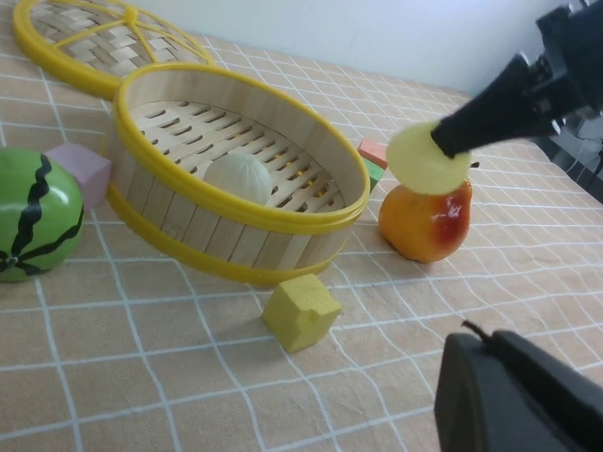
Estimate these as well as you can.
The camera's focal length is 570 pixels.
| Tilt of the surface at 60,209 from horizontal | 52° |
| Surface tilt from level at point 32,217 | 50° |
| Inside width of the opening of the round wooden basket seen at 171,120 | 21.5cm |
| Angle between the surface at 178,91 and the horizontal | 90° |
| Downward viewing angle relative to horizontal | 31° |
